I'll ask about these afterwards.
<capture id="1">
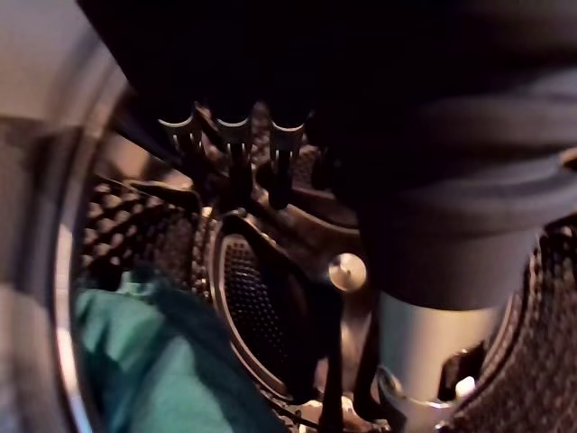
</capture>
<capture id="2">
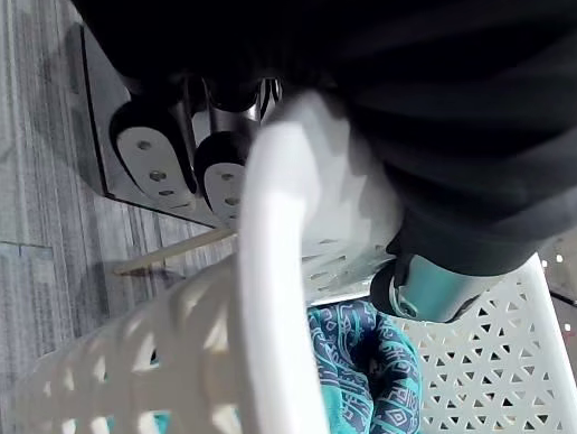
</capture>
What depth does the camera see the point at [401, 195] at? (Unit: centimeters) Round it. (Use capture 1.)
9 centimetres, roughly.
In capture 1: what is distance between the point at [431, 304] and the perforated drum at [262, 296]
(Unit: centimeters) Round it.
Close to 45 centimetres.
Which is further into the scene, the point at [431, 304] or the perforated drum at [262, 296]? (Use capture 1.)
Probably the perforated drum at [262, 296].
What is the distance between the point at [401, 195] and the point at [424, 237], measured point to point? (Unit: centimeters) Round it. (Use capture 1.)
~2 centimetres
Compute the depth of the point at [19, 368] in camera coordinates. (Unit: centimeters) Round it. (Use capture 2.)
About 58 centimetres from the camera.
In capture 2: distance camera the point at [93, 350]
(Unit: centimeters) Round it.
It's about 9 centimetres away.
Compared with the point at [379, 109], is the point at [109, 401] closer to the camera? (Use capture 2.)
no
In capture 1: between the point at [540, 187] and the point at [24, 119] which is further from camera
The point at [24, 119] is further away.
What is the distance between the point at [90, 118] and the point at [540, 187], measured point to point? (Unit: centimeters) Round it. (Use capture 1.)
19 centimetres
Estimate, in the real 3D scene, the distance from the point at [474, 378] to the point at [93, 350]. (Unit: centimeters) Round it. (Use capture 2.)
Somewhere around 22 centimetres.
